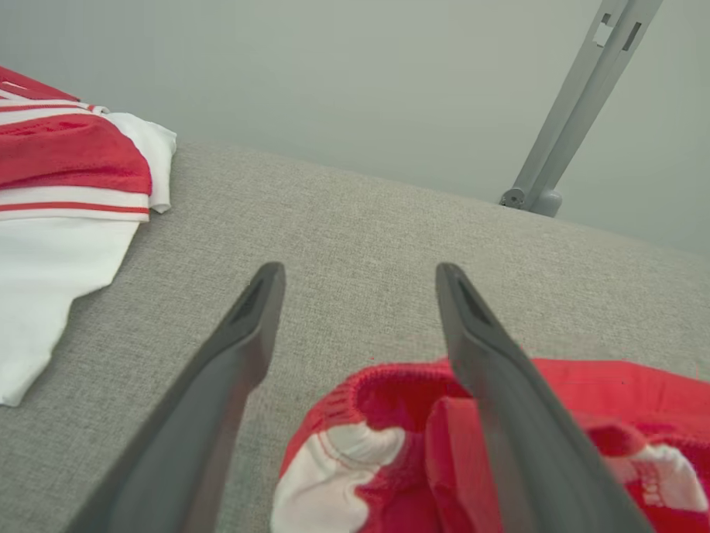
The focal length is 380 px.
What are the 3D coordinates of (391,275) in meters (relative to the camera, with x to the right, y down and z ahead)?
(0.022, 0.005, 0.223)

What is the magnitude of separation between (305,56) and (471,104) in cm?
22.3

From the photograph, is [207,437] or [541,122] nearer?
[207,437]

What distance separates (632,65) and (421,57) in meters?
0.256

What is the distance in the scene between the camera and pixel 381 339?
0.190 m

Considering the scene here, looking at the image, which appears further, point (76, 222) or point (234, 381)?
point (76, 222)

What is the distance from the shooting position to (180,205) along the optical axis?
0.238 metres

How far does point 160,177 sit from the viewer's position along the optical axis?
22.5cm

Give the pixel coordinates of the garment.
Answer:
[618, 439]

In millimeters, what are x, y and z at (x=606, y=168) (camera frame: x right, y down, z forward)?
(353, -138, 524)

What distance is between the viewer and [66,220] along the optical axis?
18.6 centimetres

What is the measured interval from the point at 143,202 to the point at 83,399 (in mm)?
108

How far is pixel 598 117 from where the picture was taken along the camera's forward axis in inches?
19.04

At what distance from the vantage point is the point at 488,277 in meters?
0.235

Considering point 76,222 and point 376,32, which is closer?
point 76,222

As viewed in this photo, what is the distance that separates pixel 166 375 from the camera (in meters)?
0.158

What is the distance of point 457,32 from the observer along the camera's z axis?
43.9 cm

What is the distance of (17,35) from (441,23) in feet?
1.898
